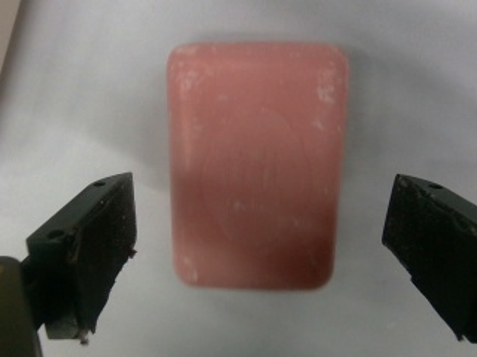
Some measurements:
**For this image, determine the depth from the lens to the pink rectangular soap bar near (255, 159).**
0.093 meters.

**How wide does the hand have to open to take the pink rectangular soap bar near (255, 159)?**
0.051 meters.

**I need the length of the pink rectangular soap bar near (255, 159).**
0.074 meters.

